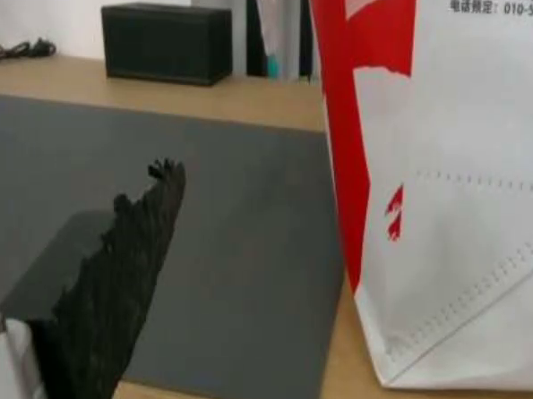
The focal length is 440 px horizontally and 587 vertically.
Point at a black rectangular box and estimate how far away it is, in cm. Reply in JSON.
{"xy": [163, 42], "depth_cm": 77.1}
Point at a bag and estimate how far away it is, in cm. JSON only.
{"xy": [527, 13], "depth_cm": 19.7}
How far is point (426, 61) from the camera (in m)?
0.21
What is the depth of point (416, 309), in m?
0.24
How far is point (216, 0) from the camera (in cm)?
96.3
